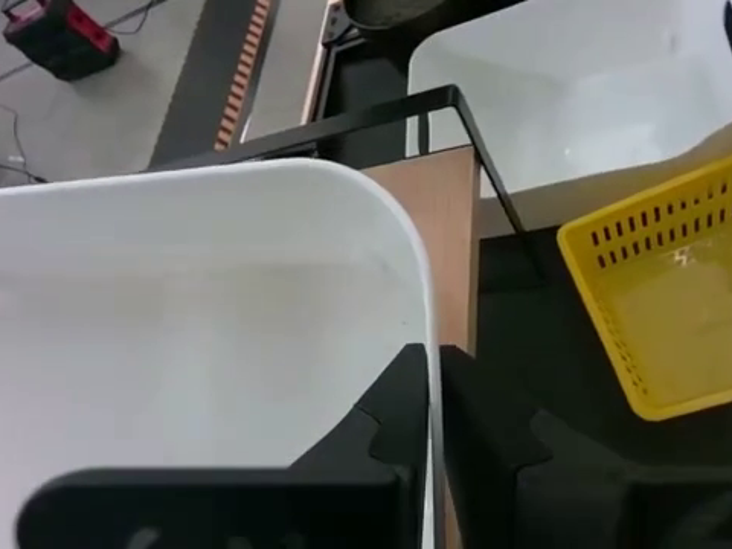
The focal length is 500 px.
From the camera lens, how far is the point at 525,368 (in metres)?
0.30

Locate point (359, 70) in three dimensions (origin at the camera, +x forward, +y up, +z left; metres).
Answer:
(0.481, 0.198, 0.006)

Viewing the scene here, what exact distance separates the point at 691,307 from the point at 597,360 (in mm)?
60

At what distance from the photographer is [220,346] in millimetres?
163

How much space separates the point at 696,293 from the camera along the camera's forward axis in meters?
0.27

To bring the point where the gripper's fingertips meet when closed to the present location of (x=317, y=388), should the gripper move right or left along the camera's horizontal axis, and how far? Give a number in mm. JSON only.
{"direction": "left", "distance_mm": 29}

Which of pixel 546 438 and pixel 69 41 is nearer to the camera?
pixel 546 438

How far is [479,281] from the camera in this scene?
34.0 centimetres

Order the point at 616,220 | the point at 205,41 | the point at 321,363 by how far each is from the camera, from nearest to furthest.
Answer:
the point at 321,363 < the point at 616,220 < the point at 205,41

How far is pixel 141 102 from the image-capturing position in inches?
95.20

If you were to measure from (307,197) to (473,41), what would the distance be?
10.52 inches

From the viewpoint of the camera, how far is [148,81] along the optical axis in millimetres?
2465

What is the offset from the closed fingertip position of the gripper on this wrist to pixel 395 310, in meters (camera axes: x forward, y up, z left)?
(0.037, 0.009, 0.006)

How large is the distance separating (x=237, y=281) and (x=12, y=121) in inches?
141.53

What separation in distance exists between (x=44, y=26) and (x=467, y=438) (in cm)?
325.3

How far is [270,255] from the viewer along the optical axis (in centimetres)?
15.6

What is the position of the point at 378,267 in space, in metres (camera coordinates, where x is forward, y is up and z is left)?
(0.148, 0.002, -0.004)

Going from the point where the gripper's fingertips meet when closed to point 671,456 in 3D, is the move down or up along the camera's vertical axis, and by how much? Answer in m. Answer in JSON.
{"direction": "down", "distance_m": 0.075}

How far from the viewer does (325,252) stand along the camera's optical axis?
0.15 m

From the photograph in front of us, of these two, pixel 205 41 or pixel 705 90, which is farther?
pixel 205 41

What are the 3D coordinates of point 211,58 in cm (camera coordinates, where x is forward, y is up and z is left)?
(220.1, 94.9, 67.9)

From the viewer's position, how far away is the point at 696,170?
251 millimetres

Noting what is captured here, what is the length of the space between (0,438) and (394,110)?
186 mm

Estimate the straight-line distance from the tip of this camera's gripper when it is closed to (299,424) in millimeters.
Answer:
63

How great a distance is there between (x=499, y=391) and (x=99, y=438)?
147mm

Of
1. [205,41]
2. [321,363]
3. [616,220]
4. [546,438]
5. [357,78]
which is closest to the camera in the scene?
[546,438]
